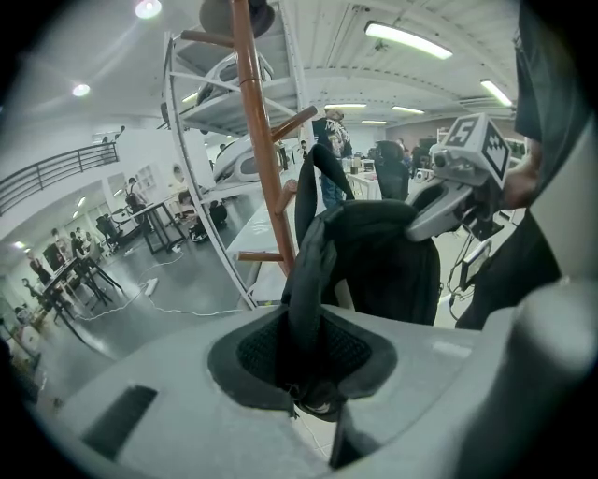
dist the black strap at pixel (306,195) to the point at (182,250) (mm) = 2376
the black strap at pixel (306,195) depth estimate (mm) = 126
sensor-to-point at (226,221) distance (mm) = 2405
closer: the point at (221,270) or the point at (268,203) = point at (268,203)
